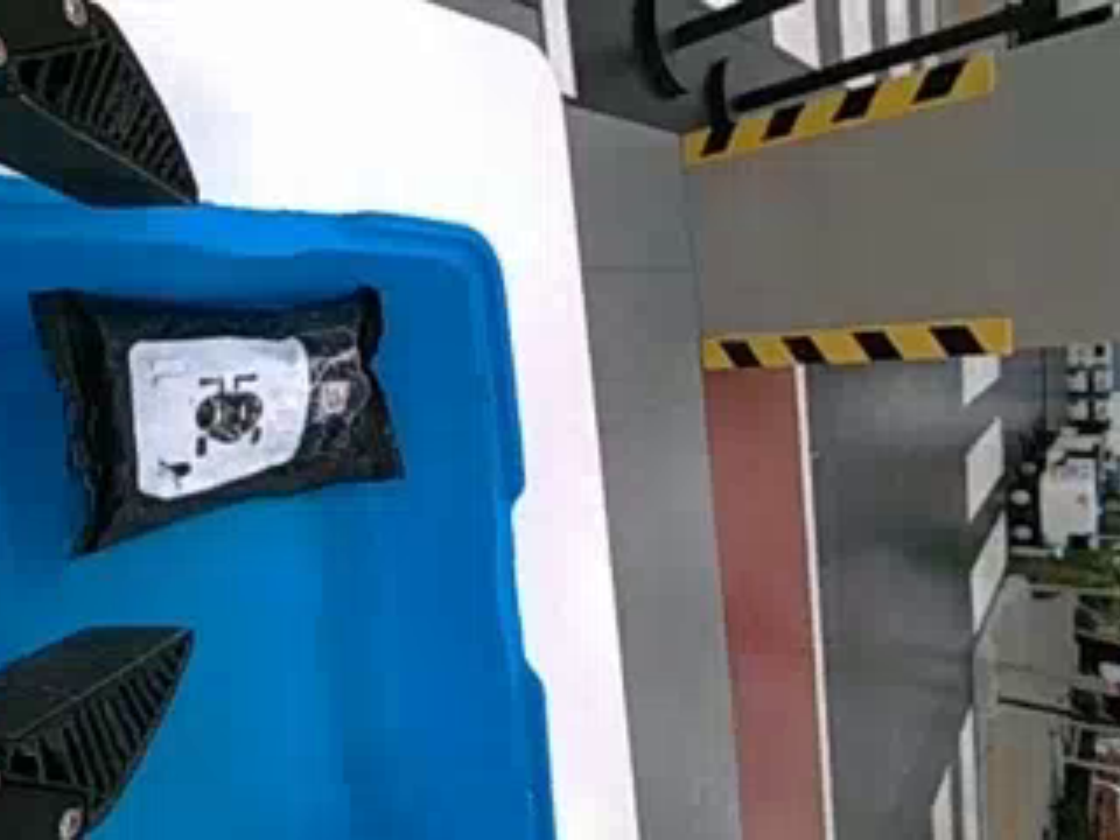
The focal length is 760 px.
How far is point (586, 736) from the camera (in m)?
0.50
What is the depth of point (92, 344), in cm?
24.1
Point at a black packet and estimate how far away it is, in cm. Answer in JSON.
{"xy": [225, 397], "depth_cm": 26.7}
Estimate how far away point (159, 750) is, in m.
0.29
